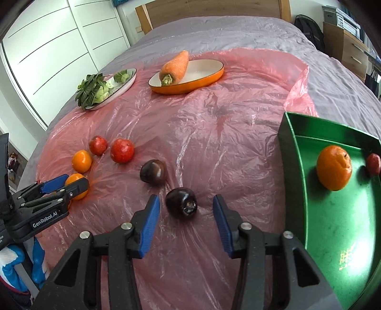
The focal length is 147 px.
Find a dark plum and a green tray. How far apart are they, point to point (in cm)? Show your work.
Dark plum: pixel (181, 202), depth: about 11.4 cm
Green tray: pixel (289, 152), depth: about 11.1 cm
Offset across the image: about 10.7 cm
Depth offset = 11.4 - 11.1 = 0.3 cm
Straight-line distance = sqrt(offset across the image^2 + depth offset^2) = sqrt(10.7^2 + 0.3^2) = 10.7 cm
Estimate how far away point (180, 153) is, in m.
0.157
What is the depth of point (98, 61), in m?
0.957
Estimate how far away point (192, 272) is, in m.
0.092
